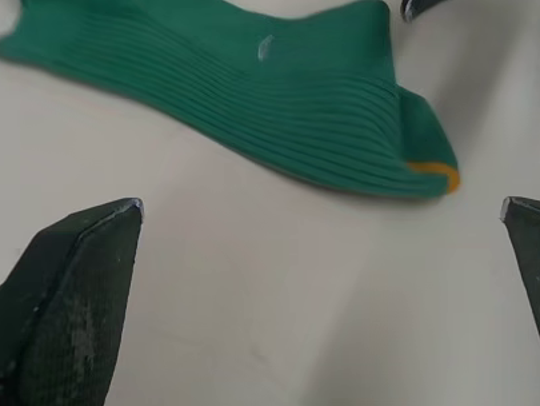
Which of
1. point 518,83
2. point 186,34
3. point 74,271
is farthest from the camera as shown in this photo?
point 518,83

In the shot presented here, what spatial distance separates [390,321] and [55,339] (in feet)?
0.38

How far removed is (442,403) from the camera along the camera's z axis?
150 mm

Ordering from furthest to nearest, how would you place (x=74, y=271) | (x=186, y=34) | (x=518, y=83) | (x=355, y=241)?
(x=518, y=83)
(x=186, y=34)
(x=355, y=241)
(x=74, y=271)

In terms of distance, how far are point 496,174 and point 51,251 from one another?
7.36 inches

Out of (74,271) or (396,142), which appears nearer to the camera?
(74,271)

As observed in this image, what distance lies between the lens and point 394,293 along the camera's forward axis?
0.547 feet

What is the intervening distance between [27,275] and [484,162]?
0.630 ft

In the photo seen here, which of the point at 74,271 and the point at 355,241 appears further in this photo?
the point at 355,241

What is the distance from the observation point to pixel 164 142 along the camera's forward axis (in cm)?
18.6

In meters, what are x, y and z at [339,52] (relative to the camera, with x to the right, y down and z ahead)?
(0.029, -0.064, 0.222)

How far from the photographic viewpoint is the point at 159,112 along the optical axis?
19.3cm

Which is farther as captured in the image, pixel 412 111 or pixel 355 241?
pixel 412 111

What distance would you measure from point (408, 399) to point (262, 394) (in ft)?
0.14

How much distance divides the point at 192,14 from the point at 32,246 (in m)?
0.17

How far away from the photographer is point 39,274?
6.8 centimetres

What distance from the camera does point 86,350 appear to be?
0.07 m

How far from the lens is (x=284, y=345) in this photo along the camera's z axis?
148 mm

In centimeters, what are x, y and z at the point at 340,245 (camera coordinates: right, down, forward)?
(2.3, 1.3, 17.4)

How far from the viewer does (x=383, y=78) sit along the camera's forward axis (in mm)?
215

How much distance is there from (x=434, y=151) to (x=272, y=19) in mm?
94

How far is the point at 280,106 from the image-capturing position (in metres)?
0.20

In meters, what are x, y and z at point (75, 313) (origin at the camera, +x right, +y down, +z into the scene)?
(-0.025, 0.014, 0.070)
